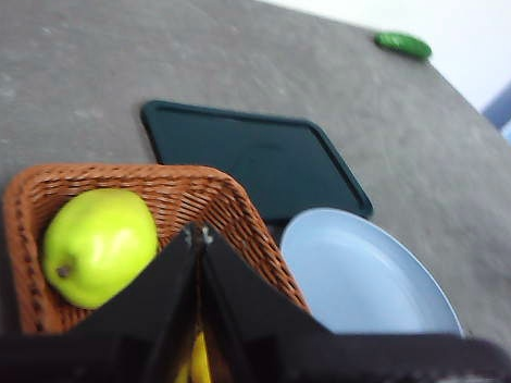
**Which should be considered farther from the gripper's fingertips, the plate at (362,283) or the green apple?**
plate

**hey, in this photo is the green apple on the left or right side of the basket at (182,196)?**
left

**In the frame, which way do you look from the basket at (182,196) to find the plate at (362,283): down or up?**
down

